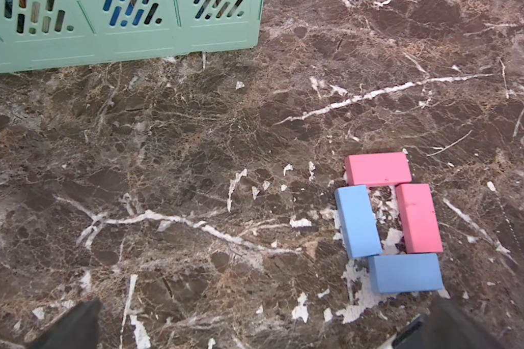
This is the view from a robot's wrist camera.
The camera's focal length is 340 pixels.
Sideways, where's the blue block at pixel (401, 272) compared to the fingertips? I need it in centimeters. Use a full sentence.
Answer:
Measured sideways from the fingers, the position of the blue block at pixel (401, 272) is 12.3 cm right.
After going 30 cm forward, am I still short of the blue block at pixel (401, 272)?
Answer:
No
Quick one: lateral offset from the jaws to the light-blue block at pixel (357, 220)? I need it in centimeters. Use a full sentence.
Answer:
In the left-right direction, the light-blue block at pixel (357, 220) is displaced from the claw by 8.7 cm right.
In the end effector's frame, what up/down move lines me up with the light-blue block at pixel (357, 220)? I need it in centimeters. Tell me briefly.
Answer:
You'd move 12.8 cm down.
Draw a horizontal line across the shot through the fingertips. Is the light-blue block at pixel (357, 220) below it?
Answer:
No.
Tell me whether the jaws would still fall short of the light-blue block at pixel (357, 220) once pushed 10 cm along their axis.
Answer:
Yes
